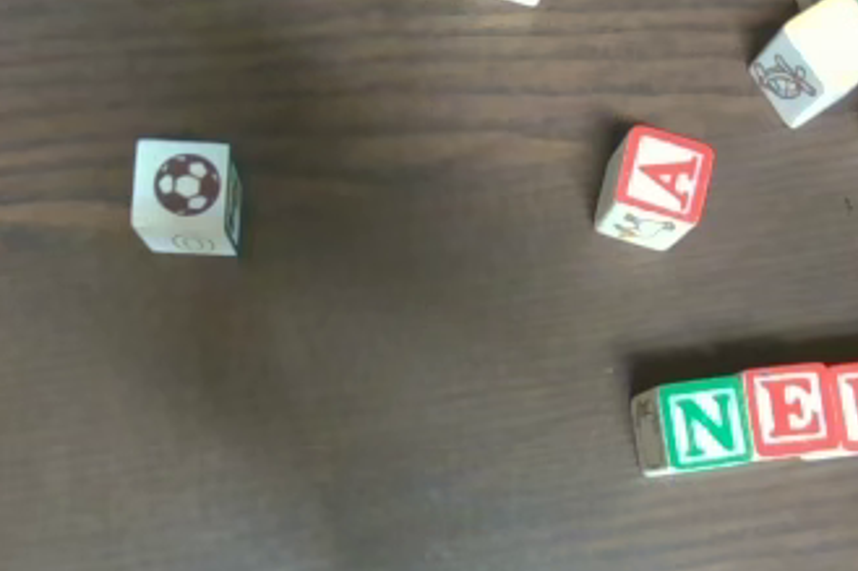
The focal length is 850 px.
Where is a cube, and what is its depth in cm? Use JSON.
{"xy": [828, 48], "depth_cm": 29.5}
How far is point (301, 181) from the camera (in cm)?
30.9
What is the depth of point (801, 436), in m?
0.28
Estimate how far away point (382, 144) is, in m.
0.31
